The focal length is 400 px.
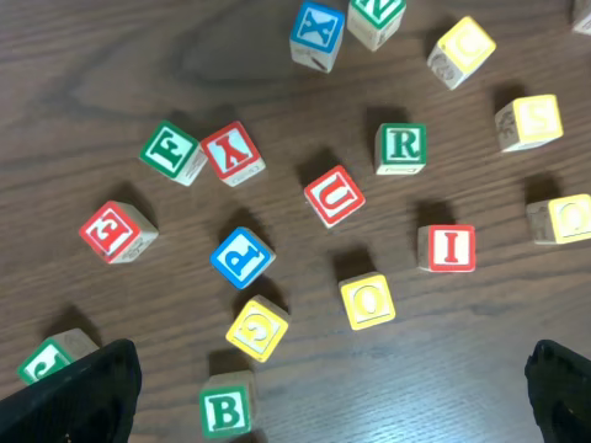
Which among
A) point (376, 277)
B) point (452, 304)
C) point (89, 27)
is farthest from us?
point (89, 27)

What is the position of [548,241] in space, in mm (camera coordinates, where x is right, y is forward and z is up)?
(175, 261, -14)

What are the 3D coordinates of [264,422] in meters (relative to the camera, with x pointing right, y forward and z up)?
(-0.022, 0.283, -0.142)

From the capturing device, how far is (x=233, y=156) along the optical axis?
10.46 inches

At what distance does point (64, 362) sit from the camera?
263mm

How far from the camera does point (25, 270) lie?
0.301m

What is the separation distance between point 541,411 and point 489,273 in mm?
215

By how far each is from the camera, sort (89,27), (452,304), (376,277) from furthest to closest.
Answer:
(89,27), (452,304), (376,277)

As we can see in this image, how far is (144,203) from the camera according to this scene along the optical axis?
299mm

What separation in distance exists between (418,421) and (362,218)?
0.150m

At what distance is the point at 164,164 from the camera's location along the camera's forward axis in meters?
0.269

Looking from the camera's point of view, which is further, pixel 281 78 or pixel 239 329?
pixel 281 78

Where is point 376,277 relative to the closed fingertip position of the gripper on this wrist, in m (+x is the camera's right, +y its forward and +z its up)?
(0.045, 0.160, -0.002)

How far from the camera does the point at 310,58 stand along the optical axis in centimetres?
28.4

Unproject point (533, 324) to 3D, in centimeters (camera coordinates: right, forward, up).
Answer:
(17.3, 27.5, -7.5)

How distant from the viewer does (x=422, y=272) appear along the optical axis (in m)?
0.283

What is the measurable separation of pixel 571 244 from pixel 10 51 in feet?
1.442

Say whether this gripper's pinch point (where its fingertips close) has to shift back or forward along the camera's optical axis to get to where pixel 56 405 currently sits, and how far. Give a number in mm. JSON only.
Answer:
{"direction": "back", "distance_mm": 19}

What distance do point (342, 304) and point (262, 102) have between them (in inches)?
6.24

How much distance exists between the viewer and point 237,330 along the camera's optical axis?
0.848 ft

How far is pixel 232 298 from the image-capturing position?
290mm

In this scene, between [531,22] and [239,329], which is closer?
[239,329]

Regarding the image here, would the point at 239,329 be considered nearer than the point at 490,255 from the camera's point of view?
Yes

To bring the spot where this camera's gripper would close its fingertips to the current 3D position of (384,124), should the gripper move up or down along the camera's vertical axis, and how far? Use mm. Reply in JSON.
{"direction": "up", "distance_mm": 98}

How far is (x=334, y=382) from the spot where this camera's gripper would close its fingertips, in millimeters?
205

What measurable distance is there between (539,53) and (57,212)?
37.8 centimetres
